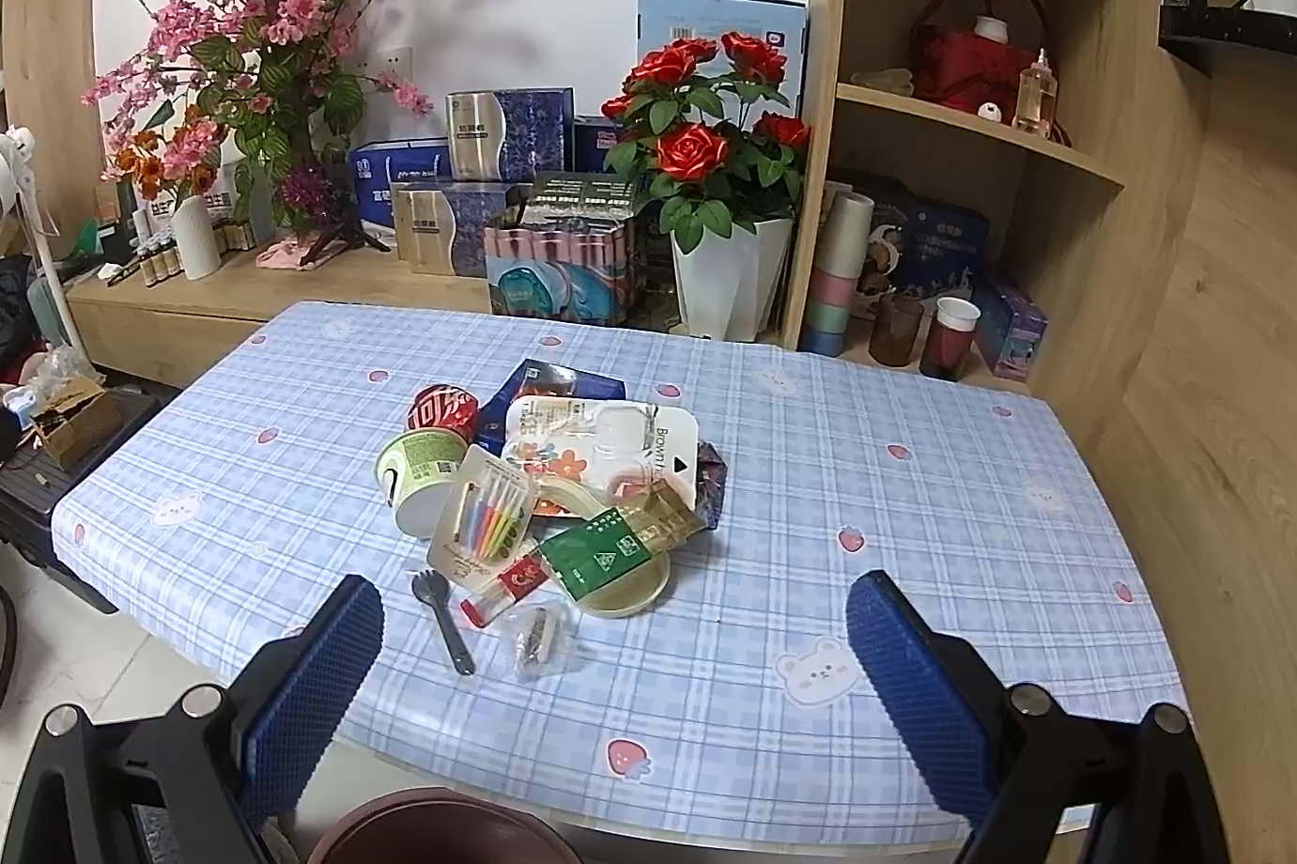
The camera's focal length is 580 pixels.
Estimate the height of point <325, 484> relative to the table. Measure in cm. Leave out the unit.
0.0

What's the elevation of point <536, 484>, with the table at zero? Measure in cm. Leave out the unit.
4.4

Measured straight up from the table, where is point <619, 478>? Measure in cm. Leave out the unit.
4.4

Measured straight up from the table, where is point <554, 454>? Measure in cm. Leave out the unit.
4.7

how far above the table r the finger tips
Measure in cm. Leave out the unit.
25.5

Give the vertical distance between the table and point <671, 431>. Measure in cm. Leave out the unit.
6.1

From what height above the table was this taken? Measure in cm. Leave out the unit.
36.2

